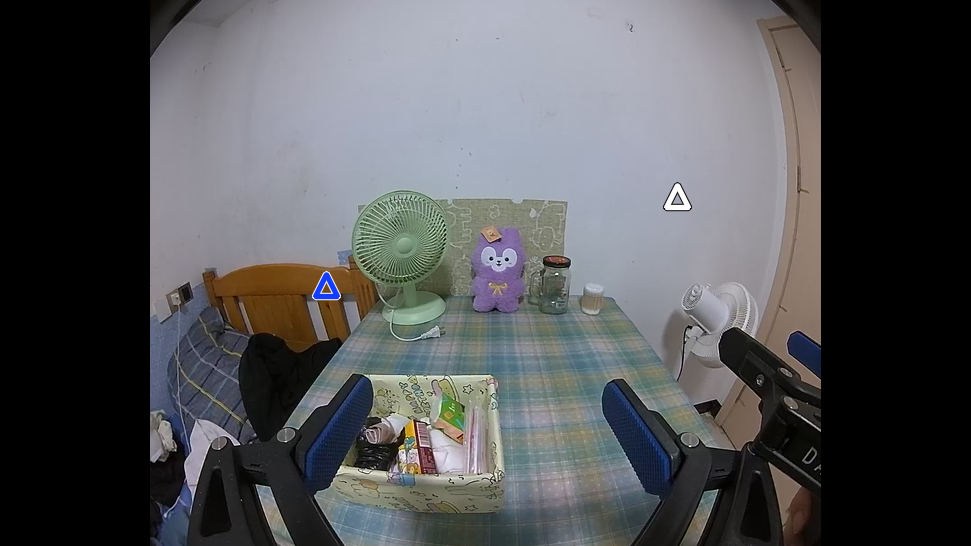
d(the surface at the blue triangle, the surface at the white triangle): 45.3 in
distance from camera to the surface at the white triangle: 27.4 in
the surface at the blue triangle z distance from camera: 30.9 in
